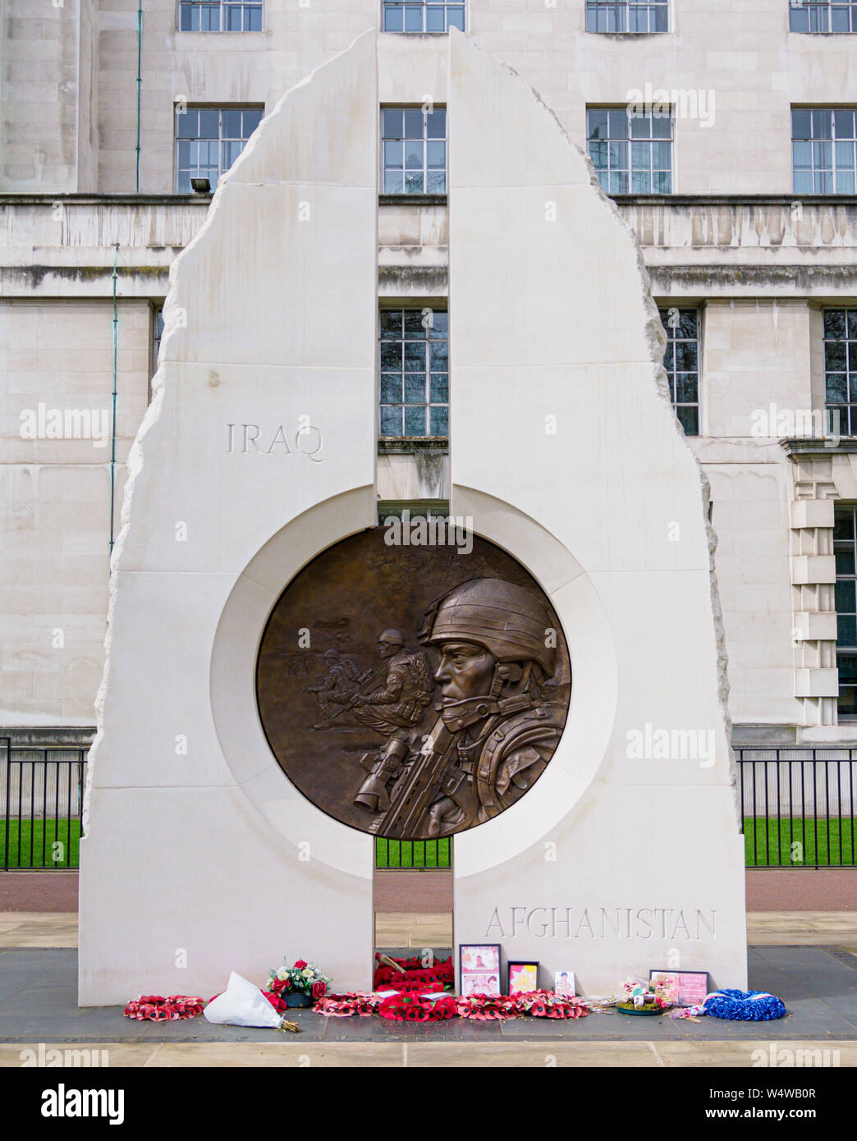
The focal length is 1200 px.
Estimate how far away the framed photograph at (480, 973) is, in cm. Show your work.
Endpoints: (479, 944), (479, 995)
Actual size ≈ 35.6 cm
Apparent size = 995 − 944 = 51 px
Distance from the camera = focal length × actual size ÷ apparent size = 1200 × 35.6 ÷ 51 = 837.6 cm
